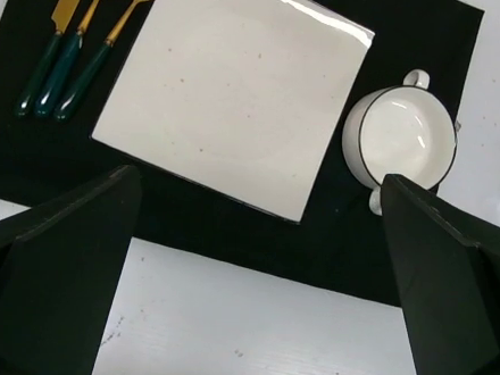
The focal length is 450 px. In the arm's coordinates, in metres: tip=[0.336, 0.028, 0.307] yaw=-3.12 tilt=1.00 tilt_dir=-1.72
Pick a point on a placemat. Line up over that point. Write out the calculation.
Placemat: at (253, 242)
Going straight down, the gripper lands at: (194, 173)
Gap right in the picture ≈ 0.060 m
Gap up in the picture ≈ -0.066 m
Picture right, in the arm's axes = (cos(yaw), sin(yaw)) = (cos(-3.12), sin(-3.12)) = (-1.000, -0.022)
Picture up, in the arm's axes = (-sin(yaw), cos(yaw)) = (0.022, -1.000)
Move = gap right × picture right + gap up × picture up = 0.060 × (-1.000, -0.022) + (-0.066) × (0.022, -1.000) = (-0.061, 0.065) m
Goal = tip + move = (0.336, 0.028) + (-0.061, 0.065) = (0.275, 0.093) m
Distance to move = √((-0.061)² + 0.065²) = 0.089 m
Lined up to begin with (within 0.02 m)? 0.089 ≥ 0.02, so no
